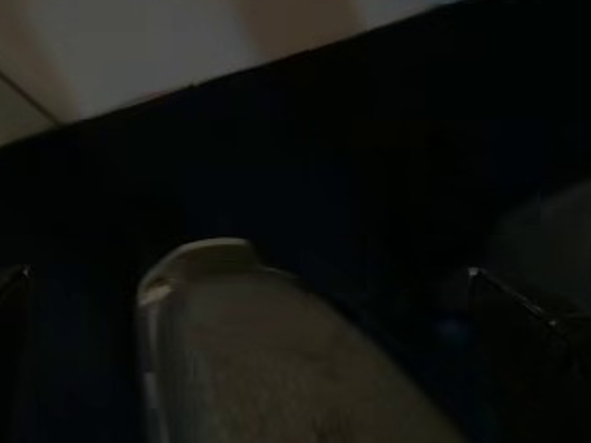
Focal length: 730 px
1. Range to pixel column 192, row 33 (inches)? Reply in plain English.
The camera is separated from pixel column 192, row 33 by 24.5in.
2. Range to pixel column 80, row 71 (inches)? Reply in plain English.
The camera is separated from pixel column 80, row 71 by 23.5in.
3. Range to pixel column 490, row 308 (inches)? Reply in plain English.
The camera is separated from pixel column 490, row 308 by 4.4in.
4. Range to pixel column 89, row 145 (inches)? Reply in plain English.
The camera is separated from pixel column 89, row 145 by 23.3in.
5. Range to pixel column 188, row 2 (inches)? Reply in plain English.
The camera is separated from pixel column 188, row 2 by 24.3in.
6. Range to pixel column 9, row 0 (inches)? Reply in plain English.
The camera is separated from pixel column 9, row 0 by 22.5in.
